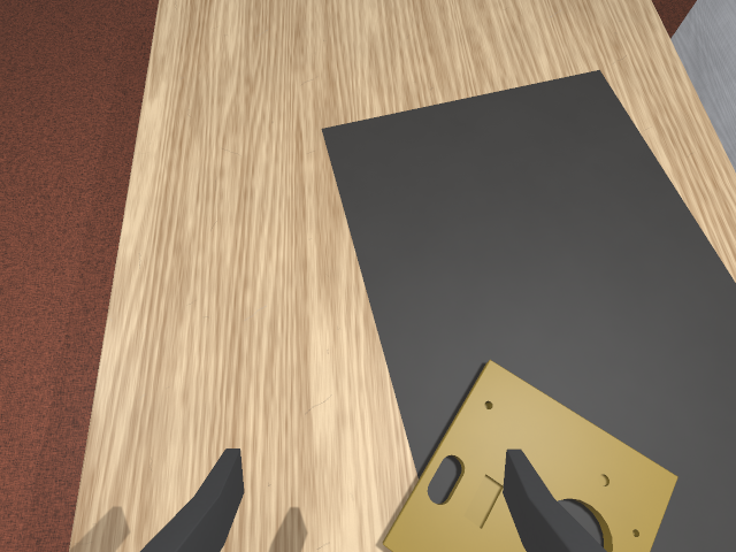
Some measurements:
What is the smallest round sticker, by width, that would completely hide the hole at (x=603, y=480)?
0.3 inches
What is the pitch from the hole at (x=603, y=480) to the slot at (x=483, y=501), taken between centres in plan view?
2.9 inches
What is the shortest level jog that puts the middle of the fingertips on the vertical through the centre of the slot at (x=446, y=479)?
1.7 inches
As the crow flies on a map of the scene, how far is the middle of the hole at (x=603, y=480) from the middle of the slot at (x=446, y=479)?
3.7 inches
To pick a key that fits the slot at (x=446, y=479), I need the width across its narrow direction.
0.6 inches
